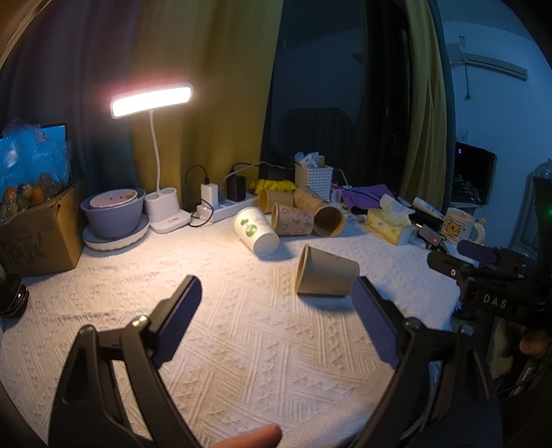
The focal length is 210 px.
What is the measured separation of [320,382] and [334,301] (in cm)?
13.3

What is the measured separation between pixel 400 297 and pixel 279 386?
233mm

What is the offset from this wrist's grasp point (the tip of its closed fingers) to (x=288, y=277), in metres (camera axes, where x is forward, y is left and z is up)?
(0.202, -0.021, -0.054)

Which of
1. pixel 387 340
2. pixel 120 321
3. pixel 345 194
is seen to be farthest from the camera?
pixel 345 194

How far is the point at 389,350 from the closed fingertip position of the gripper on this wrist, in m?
0.08

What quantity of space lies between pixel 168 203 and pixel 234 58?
1.340 ft

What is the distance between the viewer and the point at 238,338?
0.711 feet

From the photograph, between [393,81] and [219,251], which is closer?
[219,251]

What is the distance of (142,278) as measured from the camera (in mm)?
286

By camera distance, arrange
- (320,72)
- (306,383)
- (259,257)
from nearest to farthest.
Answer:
1. (306,383)
2. (259,257)
3. (320,72)

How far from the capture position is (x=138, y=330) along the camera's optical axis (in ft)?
0.21

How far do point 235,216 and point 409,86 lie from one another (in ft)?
4.00

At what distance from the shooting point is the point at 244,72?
0.44 metres

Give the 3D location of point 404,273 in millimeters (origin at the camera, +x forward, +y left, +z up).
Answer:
(339, -245, -95)

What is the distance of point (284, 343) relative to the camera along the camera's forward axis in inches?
8.47

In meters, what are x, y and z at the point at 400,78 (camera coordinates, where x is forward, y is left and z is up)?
(0.856, -0.732, 0.846)

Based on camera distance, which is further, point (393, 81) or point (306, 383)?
point (393, 81)

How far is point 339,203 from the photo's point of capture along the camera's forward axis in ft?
2.17

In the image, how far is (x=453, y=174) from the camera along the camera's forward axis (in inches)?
34.11

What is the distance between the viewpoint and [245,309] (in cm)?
26.2

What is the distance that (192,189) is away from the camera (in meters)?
0.53

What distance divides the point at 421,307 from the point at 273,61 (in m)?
0.65

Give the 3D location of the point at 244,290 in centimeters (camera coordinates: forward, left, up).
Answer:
(29.8, 4.6, -9.9)

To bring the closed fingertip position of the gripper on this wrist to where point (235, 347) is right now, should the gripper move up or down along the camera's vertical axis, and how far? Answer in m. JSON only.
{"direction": "down", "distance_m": 0.105}

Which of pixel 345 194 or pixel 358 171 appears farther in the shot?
pixel 358 171

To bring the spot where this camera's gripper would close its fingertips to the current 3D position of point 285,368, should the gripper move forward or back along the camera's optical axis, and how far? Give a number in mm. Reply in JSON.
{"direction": "forward", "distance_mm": 54}

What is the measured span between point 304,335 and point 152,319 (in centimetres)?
20.2
